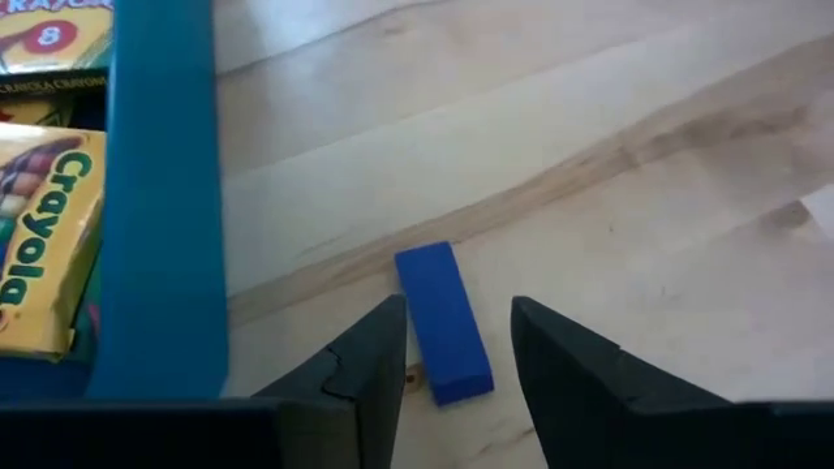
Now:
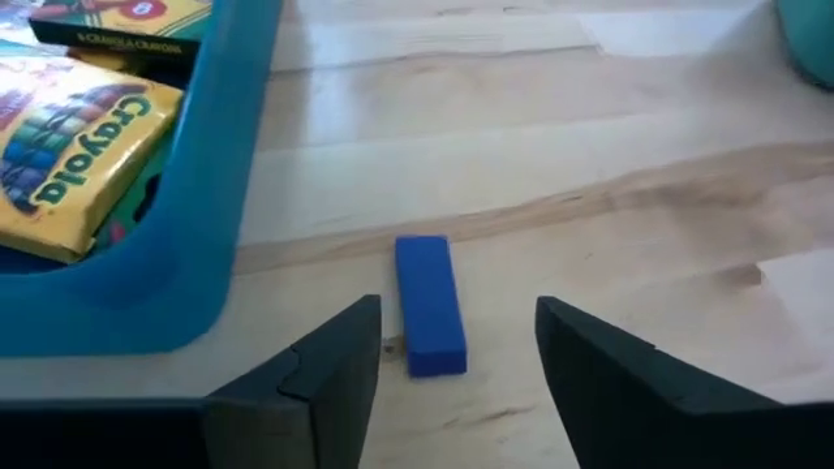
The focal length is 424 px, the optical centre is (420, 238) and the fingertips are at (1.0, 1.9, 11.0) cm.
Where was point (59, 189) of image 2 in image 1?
[18, 287]
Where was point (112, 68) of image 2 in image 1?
[39, 119]
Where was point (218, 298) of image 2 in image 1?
[220, 364]
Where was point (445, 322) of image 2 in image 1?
[463, 342]
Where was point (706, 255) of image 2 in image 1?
[744, 201]
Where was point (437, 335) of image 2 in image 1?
[456, 359]
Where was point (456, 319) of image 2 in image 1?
[475, 336]
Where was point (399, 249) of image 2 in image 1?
[400, 265]
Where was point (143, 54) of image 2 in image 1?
[69, 92]
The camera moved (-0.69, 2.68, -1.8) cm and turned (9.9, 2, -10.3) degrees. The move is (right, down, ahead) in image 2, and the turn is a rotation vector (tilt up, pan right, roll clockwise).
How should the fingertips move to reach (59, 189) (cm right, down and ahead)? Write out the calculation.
Same point in image 1: (18, 287)
Lens distortion: small
Without the rotation = (18, 287) rotated by (-9.9, -2, 10.3) degrees = (-29, 287)
Disparity in y = 287 - 189 = 98 px
Pixels from centre = 287 - 238 = 49 px
Depth = (focal length * move down - pixels from centre * move ahead) / disparity = (424 * 2.68 - 49 * (-1.8)) / 98 = (1136.32 - (-88.2)) / 98 = 1224.52 / 98 = 12.5 cm
Right of the camera ≈ -10.8 cm
Down from the camera ≈ -1.5 cm
From the fingertips = (right, down, depth) - fingertips = (-10.8, -1.5, 12.5) - (1.0, 1.9, 11.0) = (-11.8, -3.4, 1.5) cm
Is that point where the fingertips would close? no
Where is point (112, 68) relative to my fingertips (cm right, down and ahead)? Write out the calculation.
Same point in image 1: (39, 119)
Lens distortion: small
Without the rotation = (39, 119) rotated by (-9.9, -2, 10.3) degrees = (51, 127)
Disparity in x = 51 - 112 = -61 px
Pixels from centre = 51 - 420 = -369 px
Depth = (focal length * move right - pixels from centre * move ahead) / disparity = (424 * (-0.69) - (-369) * (-1.8)) / (-61) = (-292.56 - 664.2) / (-61) = -956.76 / (-61) = 15.7 cm
Right of the camera ≈ -11.6 cm
Down from the camera ≈ -6.4 cm
From the fingertips = (right, down, depth) - fingertips = (-11.6, -6.4, 15.7) - (1.0, 1.9, 11.0) = (-12.6, -8.3, 4.7) cm
Is that point where the fingertips would close? no
